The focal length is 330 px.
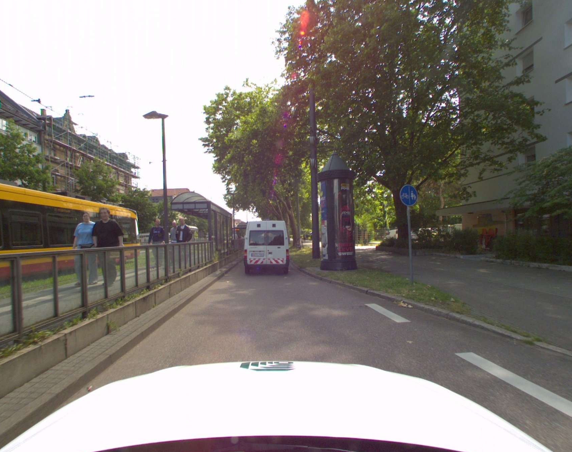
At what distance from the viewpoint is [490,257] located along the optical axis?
575 inches

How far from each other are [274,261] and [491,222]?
1808 centimetres

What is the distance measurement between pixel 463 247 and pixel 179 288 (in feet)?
48.3

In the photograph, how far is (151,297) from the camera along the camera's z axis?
6422 mm

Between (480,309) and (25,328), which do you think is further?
(480,309)

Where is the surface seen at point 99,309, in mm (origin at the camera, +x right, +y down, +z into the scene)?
(-2800, 1245, 4656)

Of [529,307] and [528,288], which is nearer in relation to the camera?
[529,307]

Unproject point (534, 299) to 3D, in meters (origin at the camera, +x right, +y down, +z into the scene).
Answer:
(5.18, 1.53, 7.19)

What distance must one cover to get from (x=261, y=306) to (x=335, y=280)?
425 cm

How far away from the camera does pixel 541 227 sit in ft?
70.9

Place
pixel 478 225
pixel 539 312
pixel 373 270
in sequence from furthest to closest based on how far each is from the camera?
pixel 478 225 > pixel 373 270 > pixel 539 312

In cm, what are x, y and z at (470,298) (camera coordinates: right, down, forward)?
(416, 164, 767)

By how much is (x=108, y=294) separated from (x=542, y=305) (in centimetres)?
796

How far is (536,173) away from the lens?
34.1 feet

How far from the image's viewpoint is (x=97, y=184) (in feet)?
132

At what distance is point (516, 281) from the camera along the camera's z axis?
9472 millimetres

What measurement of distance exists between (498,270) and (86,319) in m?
12.5

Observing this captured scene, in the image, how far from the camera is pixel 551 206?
11.1 m

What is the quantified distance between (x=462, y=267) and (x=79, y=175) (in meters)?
43.0

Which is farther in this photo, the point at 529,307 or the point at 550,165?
the point at 550,165

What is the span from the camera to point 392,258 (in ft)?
61.6

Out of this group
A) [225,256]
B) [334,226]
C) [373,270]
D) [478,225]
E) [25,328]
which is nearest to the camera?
[25,328]

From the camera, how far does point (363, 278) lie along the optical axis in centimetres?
1086
